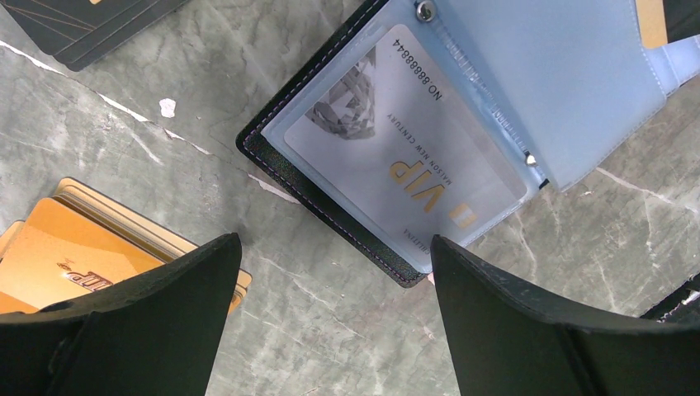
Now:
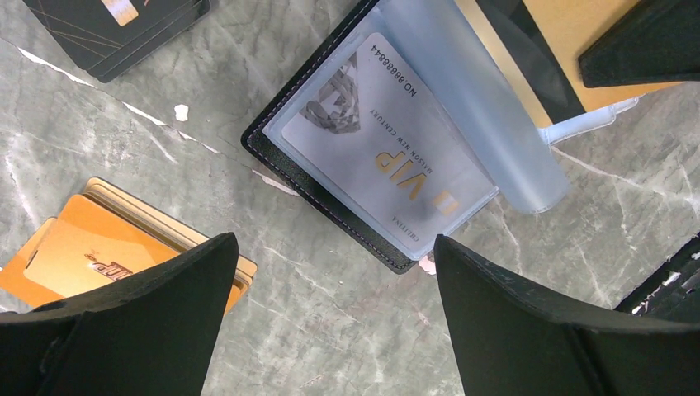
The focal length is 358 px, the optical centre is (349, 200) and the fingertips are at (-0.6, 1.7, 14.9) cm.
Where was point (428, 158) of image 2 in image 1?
[448, 169]
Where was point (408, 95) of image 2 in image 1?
[432, 98]
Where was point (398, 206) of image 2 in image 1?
[410, 218]
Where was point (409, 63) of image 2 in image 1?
[437, 61]
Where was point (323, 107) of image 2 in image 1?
[333, 110]
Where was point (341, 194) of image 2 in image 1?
[348, 204]
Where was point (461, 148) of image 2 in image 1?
[485, 159]
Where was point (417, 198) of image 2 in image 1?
[432, 210]
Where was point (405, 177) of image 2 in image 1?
[421, 189]
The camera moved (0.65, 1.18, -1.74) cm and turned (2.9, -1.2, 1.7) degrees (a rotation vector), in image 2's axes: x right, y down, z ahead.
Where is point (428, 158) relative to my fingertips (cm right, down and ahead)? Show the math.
Match in image 1: (448, 169)
Lens distortion: small
Corrected for the turn = (448, 169) rotated by (-2.9, 1.2, -1.7) degrees = (455, 184)
Shift in x = 455 - 428 = 27 px
Pixels from centre = 455 - 349 = 106 px
Depth = (focal length * move right - pixels from centre * move ahead) / shift = (358 * 0.65 - 106 * (-1.74)) / 27 = (232.7 - (-184.44)) / 27 = 417.14 / 27 = 15.4 cm
Right of the camera = (x - centre x) * depth / focal length = (428 - 349) * 15.4 / 358 = 3.4 cm
Down from the camera = (y - centre y) * depth / focal length = (158 - 200) * 15.4 / 358 = -1.8 cm
From the fingertips = (right, down, depth) - fingertips = (3.4, -1.8, 15.4) - (-0.6, 1.7, 14.9) = (4.0, -3.5, 0.5) cm
Would closing now pinch that exact spot? no
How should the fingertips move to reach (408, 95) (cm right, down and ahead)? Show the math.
Match in image 1: (432, 98)
Lens distortion: small
Corrected for the turn = (432, 98) rotated by (-2.9, 1.2, -1.7) degrees = (436, 114)
Shift in x = 436 - 408 = 28 px
Pixels from centre = 436 - 349 = 87 px
Depth = (focal length * move right - pixels from centre * move ahead) / shift = (358 * 0.65 - 87 * (-1.74)) / 28 = (232.7 - (-151.38)) / 28 = 384.08 / 28 = 13.7 cm
Right of the camera = (x - centre x) * depth / focal length = (408 - 349) * 13.7 / 358 = 2.3 cm
Down from the camera = (y - centre y) * depth / focal length = (95 - 200) * 13.7 / 358 = -4.0 cm
From the fingertips = (right, down, depth) - fingertips = (2.3, -4.0, 13.7) - (-0.6, 1.7, 14.9) = (2.9, -5.7, -1.2) cm
Would closing now pinch that exact spot? no
